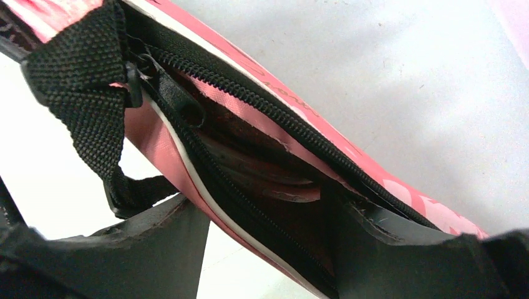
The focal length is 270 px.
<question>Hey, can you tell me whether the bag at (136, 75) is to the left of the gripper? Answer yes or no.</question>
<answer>Yes.</answer>
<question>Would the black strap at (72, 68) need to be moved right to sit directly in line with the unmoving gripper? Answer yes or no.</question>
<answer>Yes.</answer>
